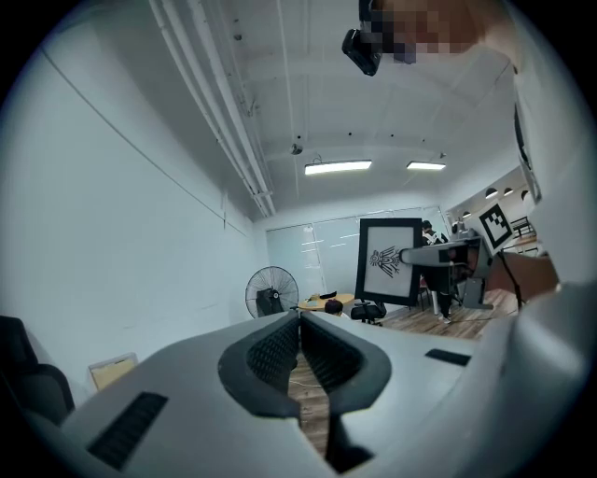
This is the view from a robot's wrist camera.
[INFO] the spot at (264, 235) distance from viewpoint: 3.26 metres.
[INFO] the spot at (236, 181) camera range: 2.65 metres.
[INFO] the spot at (196, 200) → the spot at (236, 181) length: 1.60 metres.
[INFO] the spot at (397, 312) camera depth: 2.62 metres.
[INFO] greater camera distance (the spot at (416, 255), the spot at (196, 200)): The spot at (196, 200).
[INFO] distance between the spot at (399, 161) and the spot at (397, 312): 3.95 metres.
